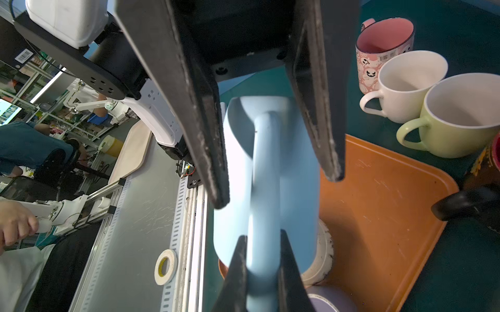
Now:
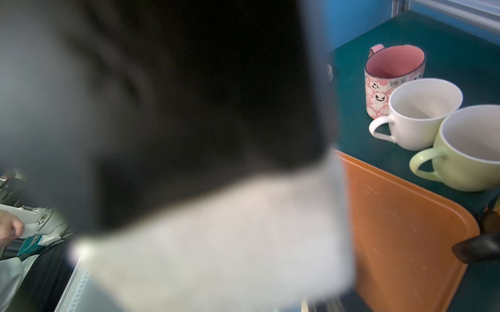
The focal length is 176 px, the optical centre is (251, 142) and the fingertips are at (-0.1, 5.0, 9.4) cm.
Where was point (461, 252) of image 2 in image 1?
[439, 210]
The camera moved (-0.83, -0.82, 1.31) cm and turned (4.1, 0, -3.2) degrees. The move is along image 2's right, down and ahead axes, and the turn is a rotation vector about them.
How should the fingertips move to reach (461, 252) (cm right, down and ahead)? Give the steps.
Match in image 1: (439, 210)
Lens distortion: small
Without the rotation = (439, 210) rotated by (-4.1, 0, 3.2) degrees = (441, 236)
Disparity in x = 441 - 461 = -20 px
Pixels from centre = 441 - 251 = 190 px
Depth = (focal length × move right - pixels from centre × move ahead) / disparity = (176 × (-0.83) - 190 × 1.31) / (-20) = (-146.08 - 248.9) / (-20) = -394.98 / (-20) = 19.7 cm
Right of the camera ≈ 23.5 cm
Down from the camera ≈ 11.7 cm
From the fingertips = (right, down, depth) - fingertips = (23.5, 11.7, 19.7) - (-0.1, 5.0, 9.4) = (23.6, 6.7, 10.3) cm
Is that point where the fingertips would close? no
